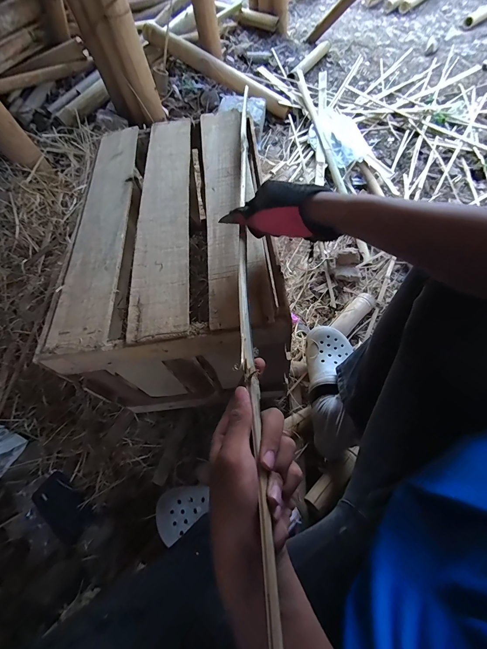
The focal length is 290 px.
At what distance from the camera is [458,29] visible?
1760 mm

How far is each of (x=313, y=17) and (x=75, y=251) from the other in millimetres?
2590

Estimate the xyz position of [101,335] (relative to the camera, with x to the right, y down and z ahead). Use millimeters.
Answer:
(-205, 15, 423)

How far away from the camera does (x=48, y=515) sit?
69.8 centimetres

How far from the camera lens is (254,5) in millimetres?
1754

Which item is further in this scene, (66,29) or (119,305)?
(66,29)

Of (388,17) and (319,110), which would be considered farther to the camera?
(388,17)

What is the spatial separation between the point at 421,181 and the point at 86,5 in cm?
138.0

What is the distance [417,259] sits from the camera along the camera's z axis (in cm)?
37.5

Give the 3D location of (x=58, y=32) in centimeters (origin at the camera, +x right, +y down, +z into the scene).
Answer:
(-94.1, -148.6, 150.1)

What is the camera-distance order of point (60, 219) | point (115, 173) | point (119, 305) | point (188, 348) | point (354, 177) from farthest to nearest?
point (354, 177), point (60, 219), point (115, 173), point (119, 305), point (188, 348)

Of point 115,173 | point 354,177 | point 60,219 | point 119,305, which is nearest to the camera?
point 119,305

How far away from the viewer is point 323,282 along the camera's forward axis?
0.97 m

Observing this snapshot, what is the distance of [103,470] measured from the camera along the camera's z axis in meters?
0.70

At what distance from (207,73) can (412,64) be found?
1.14 meters

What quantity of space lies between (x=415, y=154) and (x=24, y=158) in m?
1.52

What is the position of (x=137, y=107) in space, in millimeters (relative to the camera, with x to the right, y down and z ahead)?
(-473, -967, 1312)

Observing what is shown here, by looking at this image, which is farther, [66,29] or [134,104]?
[66,29]

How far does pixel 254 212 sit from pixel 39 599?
85.7 cm

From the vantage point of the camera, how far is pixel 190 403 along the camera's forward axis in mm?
698

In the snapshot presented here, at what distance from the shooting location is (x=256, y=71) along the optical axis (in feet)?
5.18

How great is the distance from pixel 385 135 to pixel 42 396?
1.68 m

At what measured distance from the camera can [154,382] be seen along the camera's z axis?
60.4cm
